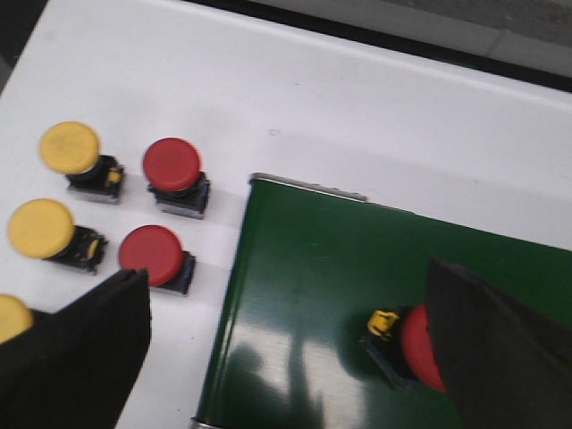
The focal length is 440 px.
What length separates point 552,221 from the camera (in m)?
0.375

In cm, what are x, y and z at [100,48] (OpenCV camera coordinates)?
(-16.6, -13.0, 39.4)

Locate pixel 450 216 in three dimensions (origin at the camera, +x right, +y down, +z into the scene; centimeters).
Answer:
(13.7, 1.8, 36.9)

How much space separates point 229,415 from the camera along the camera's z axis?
0.793 ft

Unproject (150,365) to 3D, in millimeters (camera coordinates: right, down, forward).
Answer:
(-95, 119, 309)

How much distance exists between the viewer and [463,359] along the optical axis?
0.095 meters

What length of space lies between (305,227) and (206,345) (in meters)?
0.117

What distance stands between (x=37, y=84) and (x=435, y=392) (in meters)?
0.383

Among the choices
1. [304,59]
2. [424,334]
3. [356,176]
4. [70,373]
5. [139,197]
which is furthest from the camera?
[304,59]

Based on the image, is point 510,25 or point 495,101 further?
point 495,101

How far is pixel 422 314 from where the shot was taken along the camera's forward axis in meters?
0.216

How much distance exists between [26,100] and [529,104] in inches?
17.68

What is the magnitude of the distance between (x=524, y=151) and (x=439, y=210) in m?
0.104

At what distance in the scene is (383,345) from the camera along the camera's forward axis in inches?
9.41

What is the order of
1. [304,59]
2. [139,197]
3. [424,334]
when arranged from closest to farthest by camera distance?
[424,334] → [139,197] → [304,59]

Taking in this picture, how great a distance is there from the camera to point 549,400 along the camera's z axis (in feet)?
0.225

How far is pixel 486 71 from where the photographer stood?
42.7 centimetres

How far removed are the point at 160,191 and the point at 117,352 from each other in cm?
22.8

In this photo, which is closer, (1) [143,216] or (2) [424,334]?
(2) [424,334]

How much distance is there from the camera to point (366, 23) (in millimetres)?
413

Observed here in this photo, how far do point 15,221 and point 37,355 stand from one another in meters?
0.232

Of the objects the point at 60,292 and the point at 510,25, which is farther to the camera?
the point at 510,25

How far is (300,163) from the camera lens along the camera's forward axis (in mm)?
373
